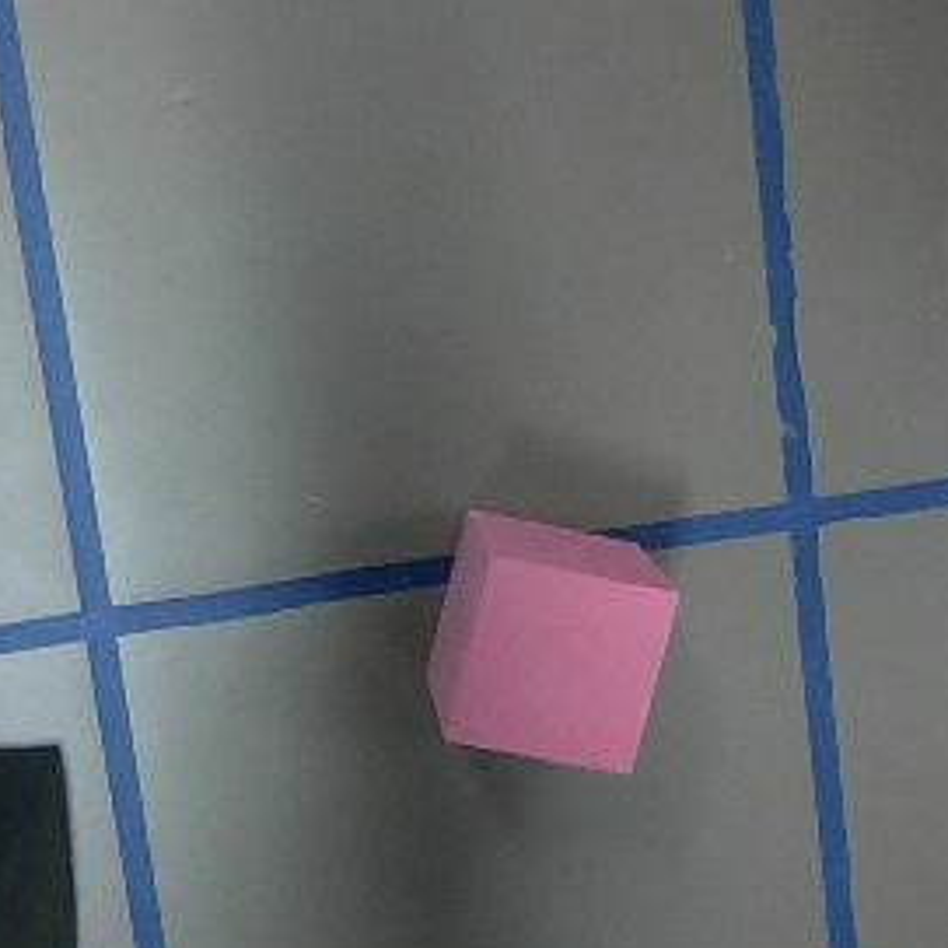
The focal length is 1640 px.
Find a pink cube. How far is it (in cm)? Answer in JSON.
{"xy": [554, 645], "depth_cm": 48.6}
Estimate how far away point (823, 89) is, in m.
0.531
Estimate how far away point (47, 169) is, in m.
0.510
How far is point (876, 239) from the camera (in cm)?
54.0
